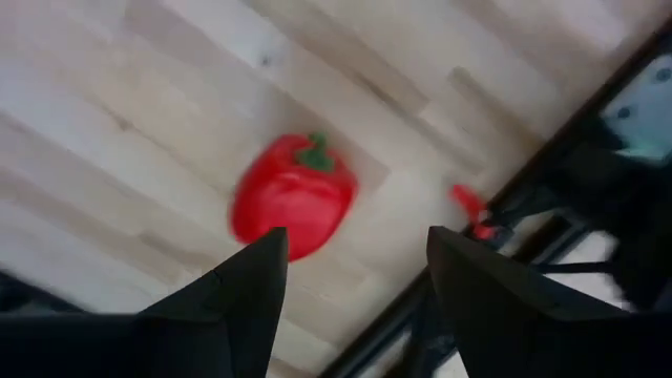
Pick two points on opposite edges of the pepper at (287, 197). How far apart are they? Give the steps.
Physical size ≈ 6.8 cm
Edge pixels: (245, 171), (336, 228)
Size in the image = sqrt((336 - 245)^2 + (228 - 171)^2) = 107 px
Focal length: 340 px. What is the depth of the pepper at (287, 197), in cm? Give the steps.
Distance = focal length * physical size / size in the image = 340 * 6.8 / 107 = 21.6 cm
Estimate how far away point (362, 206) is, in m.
0.283
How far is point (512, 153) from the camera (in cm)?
26.3
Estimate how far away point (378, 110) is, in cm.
25.3
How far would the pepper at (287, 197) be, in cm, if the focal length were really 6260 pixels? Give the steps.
Distance = focal length * physical size / size in the image = 6260 * 6.8 / 107 = 397.8 cm
